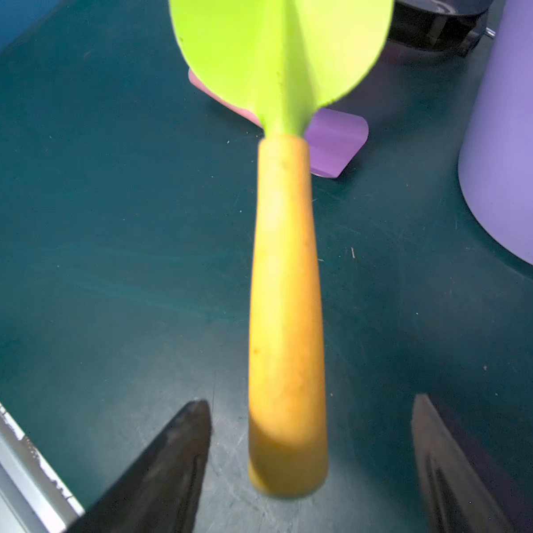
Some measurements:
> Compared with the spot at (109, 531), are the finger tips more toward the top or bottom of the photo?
The finger tips are nearer the top of the photo than the spot at (109, 531).
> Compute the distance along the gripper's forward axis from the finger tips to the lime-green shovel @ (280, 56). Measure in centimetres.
Roughly 9 cm.
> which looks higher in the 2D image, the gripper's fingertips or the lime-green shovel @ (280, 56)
In the 2D image, the lime-green shovel @ (280, 56) appears higher than the gripper's fingertips.
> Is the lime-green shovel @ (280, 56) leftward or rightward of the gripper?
Looks like left.
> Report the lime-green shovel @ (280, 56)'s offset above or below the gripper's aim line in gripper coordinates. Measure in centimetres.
It's 10 cm up.
